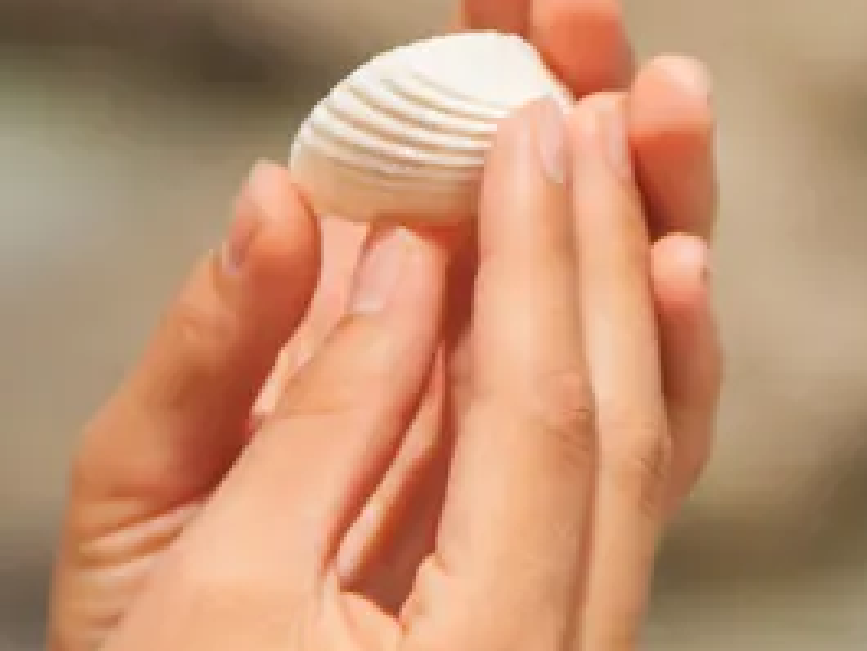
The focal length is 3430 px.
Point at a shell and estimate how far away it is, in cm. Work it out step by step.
Location: (417, 129)
Edge pixels: (309, 194), (538, 57)
Apparent size = sqrt((538 - 309)^2 + (194 - 57)^2) = 267 px
Real size: about 3.6 cm
Depth = focal length * real size / apparent size = 3430 * 3.6 / 267 = 46.2 cm
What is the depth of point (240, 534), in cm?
40.5
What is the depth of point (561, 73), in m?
0.489
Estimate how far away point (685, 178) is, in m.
0.461
